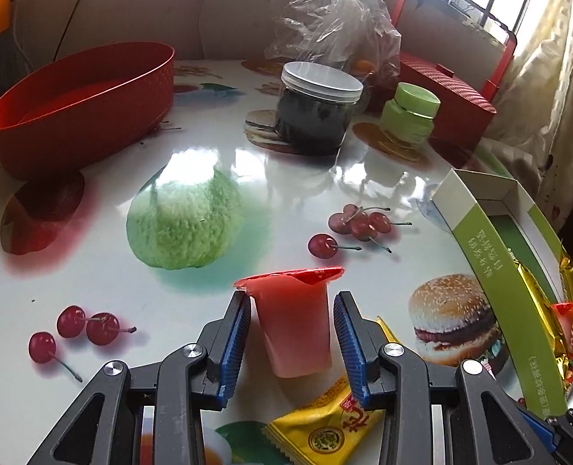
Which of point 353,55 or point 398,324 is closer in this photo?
point 398,324

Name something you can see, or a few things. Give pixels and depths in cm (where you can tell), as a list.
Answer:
- small green jar (408, 114): 24.3 cm
- white lid (324, 79): 19.3 cm
- pink jelly cup (293, 324): 10.1 cm
- yellow snack packet (326, 429): 8.6 cm
- red oval bowl (81, 103): 12.7 cm
- clear plastic bag (331, 11)

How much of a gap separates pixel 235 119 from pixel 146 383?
22.9 centimetres

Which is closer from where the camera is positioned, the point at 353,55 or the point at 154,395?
the point at 154,395

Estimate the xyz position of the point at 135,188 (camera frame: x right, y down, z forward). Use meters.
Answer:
(-0.103, -0.030, 0.162)

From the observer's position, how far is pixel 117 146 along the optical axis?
0.582 feet

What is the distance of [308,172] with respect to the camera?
0.668 ft

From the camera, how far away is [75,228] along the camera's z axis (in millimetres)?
133

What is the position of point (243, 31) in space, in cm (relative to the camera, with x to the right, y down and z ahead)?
(-7.0, -32.0, 33.9)

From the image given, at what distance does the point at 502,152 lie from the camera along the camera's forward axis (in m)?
0.479

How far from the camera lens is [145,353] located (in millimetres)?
104

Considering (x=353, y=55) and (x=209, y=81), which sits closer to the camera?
(x=353, y=55)

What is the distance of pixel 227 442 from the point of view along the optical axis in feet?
0.286

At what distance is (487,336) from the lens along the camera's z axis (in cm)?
13.9

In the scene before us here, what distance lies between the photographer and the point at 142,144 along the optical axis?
0.191 metres

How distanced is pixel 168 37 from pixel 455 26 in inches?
22.31

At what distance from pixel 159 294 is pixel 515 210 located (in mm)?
363

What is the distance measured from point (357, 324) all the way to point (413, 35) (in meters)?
0.550
